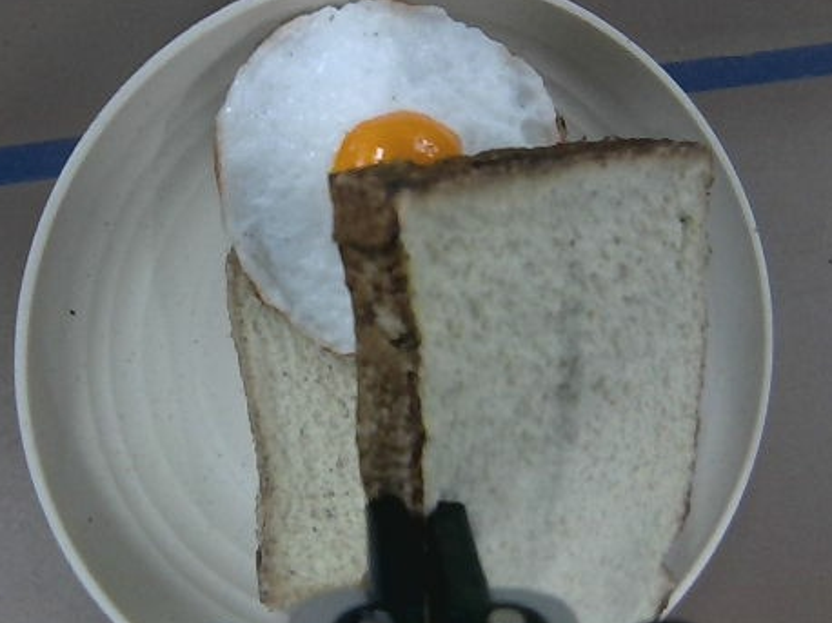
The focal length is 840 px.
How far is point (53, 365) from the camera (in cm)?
20.4
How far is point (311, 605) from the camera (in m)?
0.22
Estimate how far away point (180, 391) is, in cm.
22.2
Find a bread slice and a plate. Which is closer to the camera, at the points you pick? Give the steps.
Bread slice: at (527, 282), depth: about 15.2 cm
Plate: at (133, 418), depth: about 21.8 cm
Compare the depths: 15.2 < 21.8
Closer: bread slice
